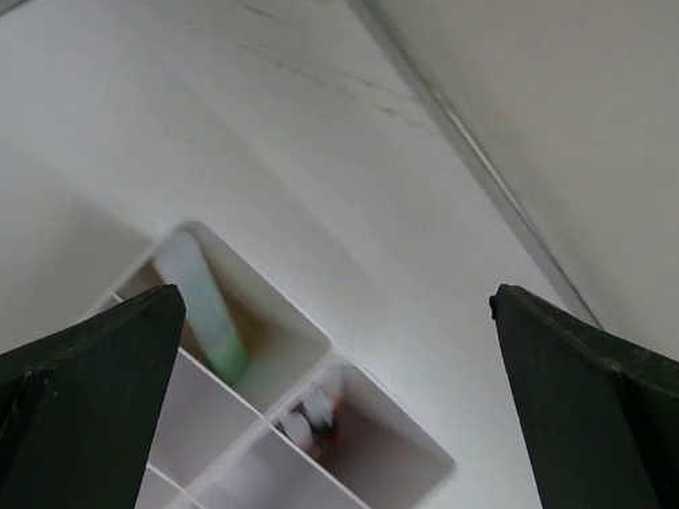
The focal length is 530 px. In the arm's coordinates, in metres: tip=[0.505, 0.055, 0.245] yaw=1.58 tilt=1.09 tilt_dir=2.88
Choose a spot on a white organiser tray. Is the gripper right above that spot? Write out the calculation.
White organiser tray: pixel (228, 486)
Going straight down, the gripper lands at: (223, 303)
Error right in the image ~ 0.025 m
Error up in the image ~ -0.121 m
Image right, in the arm's axes = (cos(yaw), sin(yaw)) = (cos(1.58), sin(1.58)) = (-0.009, 1.000)
Image up, in the arm's axes = (-sin(yaw), cos(yaw)) = (-1.000, -0.009)
Move = error right * image right + error up * image up = 0.025 * (-0.009, 1.000) + (-0.121) * (-1.000, -0.009) = (0.121, 0.026) m
New position = tip + move = (0.505, 0.055) + (0.121, 0.026) = (0.626, 0.081) m
Distance to move = sqrt(0.121**2 + 0.026**2) = 0.124 m
Lined up (within 0.02 m)? 0.124 >= 0.02, so no
